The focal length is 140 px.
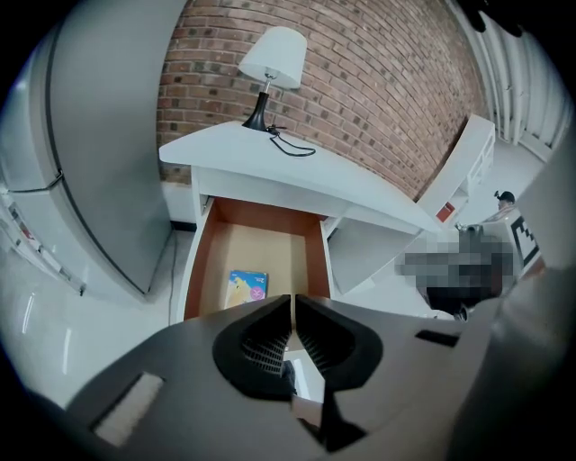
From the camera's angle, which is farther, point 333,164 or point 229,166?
point 333,164

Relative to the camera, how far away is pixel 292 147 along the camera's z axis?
0.337 metres

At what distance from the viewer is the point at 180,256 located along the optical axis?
2.345 feet

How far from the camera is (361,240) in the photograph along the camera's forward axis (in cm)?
82.7

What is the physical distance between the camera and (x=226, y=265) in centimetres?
31.6

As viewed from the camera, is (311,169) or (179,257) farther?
(179,257)

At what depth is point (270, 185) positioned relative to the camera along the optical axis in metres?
0.233

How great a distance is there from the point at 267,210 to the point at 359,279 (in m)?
0.778

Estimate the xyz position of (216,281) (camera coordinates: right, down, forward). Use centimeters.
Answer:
(-17.1, 12.6, 29.0)

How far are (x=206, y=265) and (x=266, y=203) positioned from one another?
21.5cm

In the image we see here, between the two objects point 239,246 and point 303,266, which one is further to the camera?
point 303,266

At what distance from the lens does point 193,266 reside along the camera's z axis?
0.207m

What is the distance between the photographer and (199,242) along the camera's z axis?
0.231 m

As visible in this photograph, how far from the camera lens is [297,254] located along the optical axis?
402 mm

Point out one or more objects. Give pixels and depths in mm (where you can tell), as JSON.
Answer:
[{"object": "grey cabinet", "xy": [98, 163]}, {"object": "packet", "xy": [247, 286], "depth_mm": 294}, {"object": "white lamp", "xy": [269, 67]}]

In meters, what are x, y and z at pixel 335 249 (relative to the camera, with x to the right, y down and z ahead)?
(0.371, 0.172, 1.049)

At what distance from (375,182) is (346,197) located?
412 mm

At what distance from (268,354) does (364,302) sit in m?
1.099
